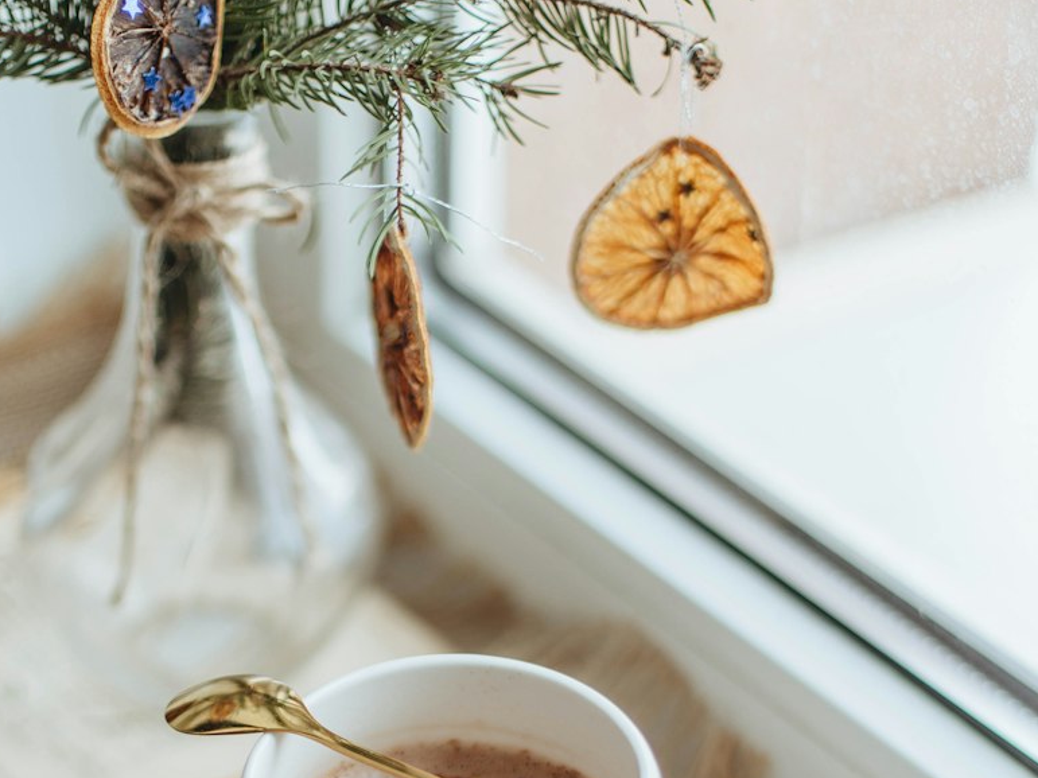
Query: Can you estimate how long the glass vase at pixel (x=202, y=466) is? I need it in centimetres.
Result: 15.4
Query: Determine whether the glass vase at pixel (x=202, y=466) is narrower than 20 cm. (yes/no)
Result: yes
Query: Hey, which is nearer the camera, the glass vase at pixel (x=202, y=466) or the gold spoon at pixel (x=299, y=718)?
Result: gold spoon
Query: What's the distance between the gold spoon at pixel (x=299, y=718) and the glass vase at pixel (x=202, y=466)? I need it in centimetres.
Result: 19.8
